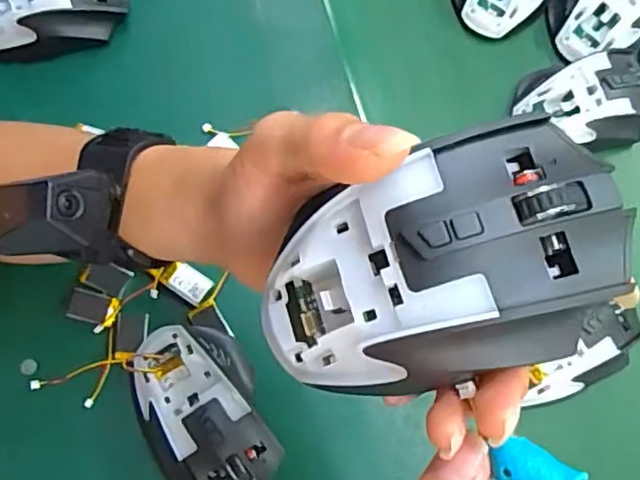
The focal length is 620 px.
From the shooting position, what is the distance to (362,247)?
18.6cm

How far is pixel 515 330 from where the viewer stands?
17.1cm

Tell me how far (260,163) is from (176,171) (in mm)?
78

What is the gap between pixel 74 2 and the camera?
45.3 cm

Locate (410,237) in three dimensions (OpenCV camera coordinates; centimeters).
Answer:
(2.5, -0.1, 17.4)

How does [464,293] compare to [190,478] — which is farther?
[190,478]

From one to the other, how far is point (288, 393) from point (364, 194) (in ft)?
0.908

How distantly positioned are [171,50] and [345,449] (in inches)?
13.56

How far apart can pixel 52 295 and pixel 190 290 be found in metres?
0.094

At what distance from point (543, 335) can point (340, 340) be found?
0.058 m

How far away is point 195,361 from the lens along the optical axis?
1.236 ft

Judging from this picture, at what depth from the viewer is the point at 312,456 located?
42.5 cm

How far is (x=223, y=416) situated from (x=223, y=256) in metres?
0.137

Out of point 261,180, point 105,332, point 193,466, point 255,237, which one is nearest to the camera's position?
point 261,180

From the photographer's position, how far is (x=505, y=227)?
0.172m

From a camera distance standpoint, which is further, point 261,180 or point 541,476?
point 261,180

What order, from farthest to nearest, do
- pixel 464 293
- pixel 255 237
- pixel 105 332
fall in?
1. pixel 105 332
2. pixel 255 237
3. pixel 464 293

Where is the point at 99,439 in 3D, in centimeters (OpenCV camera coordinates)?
(-14.7, 13.2, 40.1)

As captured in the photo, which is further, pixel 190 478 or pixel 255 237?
pixel 190 478

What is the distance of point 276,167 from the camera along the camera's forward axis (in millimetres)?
210

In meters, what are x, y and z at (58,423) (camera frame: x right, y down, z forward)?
(-0.171, 0.120, 0.395)

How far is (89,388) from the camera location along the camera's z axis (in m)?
0.401

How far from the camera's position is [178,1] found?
1.663 ft
